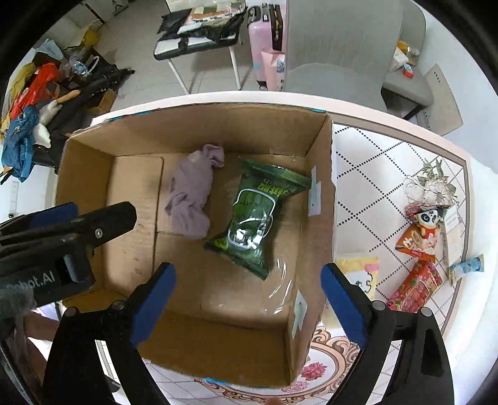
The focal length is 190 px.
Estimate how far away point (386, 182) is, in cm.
22.5
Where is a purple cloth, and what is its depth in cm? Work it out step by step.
Location: (190, 183)
Edge pixels: (169, 184), (209, 193)
Span in pixels = sqrt((209 - 169)^2 + (193 - 184)^2) = 41 px
Actual span: about 5.0 cm
Distance = focal length * actual span / span in pixels = 190 * 5.0 / 41 = 23.2 cm
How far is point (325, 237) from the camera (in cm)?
13.8
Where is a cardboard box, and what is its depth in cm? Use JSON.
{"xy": [227, 325], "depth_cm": 23.3}
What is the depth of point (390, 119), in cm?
22.3
